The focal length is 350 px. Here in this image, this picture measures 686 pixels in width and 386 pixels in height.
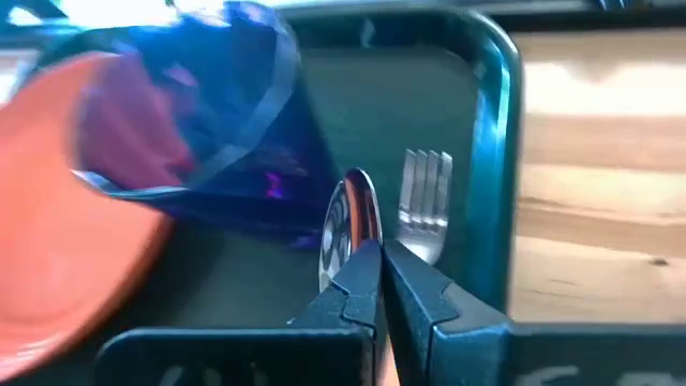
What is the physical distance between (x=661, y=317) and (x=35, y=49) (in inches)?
24.85

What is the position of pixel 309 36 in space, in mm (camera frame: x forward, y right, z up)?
(284, -32, 130)

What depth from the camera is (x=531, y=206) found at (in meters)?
0.195

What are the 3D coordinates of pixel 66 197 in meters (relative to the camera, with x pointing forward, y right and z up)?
(0.279, -0.229, -0.002)

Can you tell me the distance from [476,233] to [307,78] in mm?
176

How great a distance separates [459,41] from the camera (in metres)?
0.239

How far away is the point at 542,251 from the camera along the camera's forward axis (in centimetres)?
18.4

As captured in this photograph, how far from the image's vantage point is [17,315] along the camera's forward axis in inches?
9.49

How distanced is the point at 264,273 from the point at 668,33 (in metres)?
0.293

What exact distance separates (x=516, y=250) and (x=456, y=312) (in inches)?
5.70

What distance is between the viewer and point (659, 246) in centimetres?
17.0

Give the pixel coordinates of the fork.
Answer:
(426, 193)

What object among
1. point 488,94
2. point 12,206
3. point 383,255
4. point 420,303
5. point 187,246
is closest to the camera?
point 420,303

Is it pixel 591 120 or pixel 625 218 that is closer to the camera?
pixel 625 218

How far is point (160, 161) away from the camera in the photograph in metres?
0.161

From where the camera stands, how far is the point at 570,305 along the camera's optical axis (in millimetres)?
170

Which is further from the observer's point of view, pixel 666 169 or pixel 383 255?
pixel 666 169

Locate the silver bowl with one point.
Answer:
[352, 223]

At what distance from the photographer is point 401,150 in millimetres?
227
